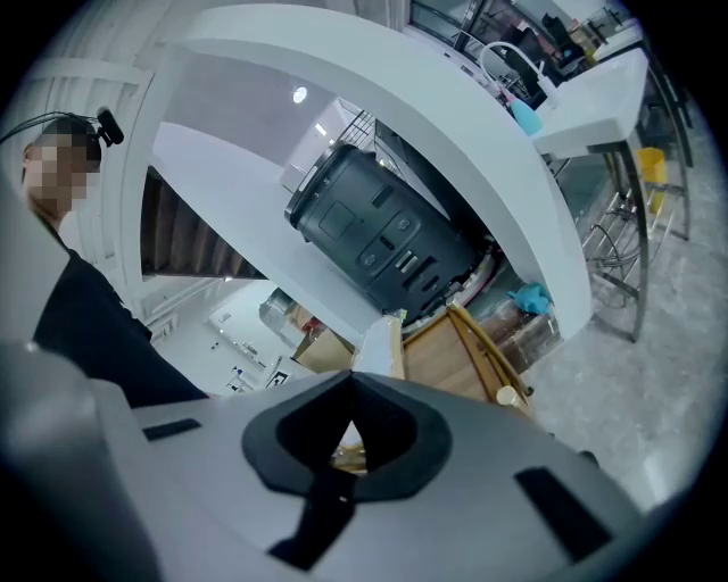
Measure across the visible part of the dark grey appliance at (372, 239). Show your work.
Physical size ~ 52.4 cm
Endpoints: (343, 271), (416, 193)
Apparent size = sqrt((416 - 343)**2 + (271 - 193)**2) = 107 px
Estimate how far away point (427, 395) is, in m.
0.072
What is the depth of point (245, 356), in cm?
247.2
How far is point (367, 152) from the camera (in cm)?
70.4
